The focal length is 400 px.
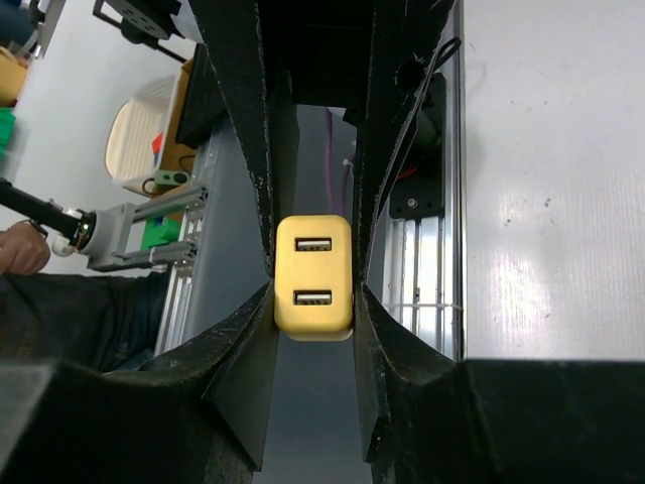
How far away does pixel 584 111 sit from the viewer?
15.91 inches

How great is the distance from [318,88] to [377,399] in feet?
0.49

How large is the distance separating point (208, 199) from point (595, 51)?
0.66m

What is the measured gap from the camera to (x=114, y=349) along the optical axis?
1.05 meters

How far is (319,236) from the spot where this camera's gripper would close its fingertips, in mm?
25

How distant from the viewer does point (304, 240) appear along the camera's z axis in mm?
136

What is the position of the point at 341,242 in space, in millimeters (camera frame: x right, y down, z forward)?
(4, 1, 133)

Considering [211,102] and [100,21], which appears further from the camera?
[100,21]

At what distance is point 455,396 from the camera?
32mm

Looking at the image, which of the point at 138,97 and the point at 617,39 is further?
the point at 138,97

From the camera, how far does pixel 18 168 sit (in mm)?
1837

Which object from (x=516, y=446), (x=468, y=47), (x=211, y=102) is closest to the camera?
(x=516, y=446)

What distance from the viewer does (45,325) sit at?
924 mm

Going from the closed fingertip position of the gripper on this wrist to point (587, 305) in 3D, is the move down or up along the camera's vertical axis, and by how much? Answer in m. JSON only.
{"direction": "down", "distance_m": 0.040}

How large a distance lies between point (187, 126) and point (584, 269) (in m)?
0.81

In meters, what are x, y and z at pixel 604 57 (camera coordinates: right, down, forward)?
(0.285, -0.189, 0.407)

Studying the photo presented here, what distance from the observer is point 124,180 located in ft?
4.08

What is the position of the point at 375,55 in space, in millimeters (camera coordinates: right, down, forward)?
(12, -50, 108)

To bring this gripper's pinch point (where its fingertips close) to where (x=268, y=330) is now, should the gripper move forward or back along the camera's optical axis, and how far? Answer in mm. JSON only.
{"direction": "back", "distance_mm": 54}

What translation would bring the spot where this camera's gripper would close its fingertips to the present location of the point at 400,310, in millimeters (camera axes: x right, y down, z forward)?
(87, 63, 313)

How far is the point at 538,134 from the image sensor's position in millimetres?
426

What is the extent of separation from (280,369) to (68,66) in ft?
8.02

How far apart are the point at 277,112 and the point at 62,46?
2418mm

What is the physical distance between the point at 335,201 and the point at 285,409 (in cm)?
52.3

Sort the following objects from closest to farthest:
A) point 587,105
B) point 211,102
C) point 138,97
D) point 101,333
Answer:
point 587,105 < point 211,102 < point 101,333 < point 138,97

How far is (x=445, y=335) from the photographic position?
0.42 metres

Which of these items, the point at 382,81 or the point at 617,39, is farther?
the point at 617,39
